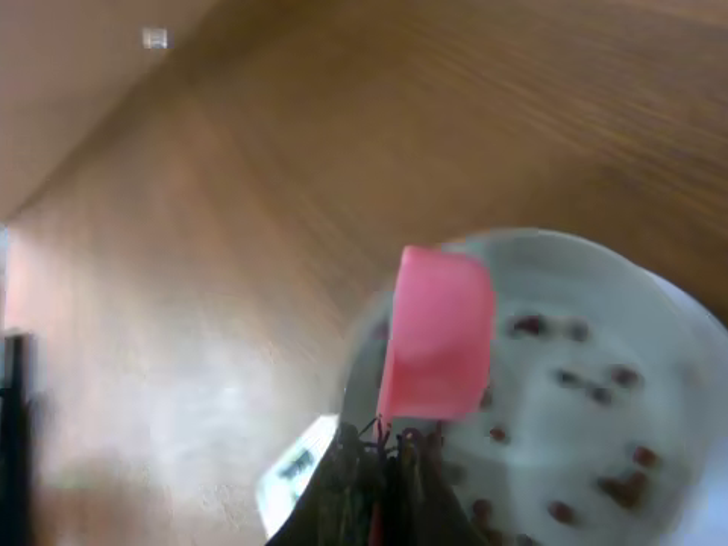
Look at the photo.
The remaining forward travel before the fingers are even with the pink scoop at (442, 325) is 2cm.
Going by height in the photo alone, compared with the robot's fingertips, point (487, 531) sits lower.
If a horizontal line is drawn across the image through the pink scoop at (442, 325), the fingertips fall below it.
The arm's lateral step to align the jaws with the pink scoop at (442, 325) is 1cm right.
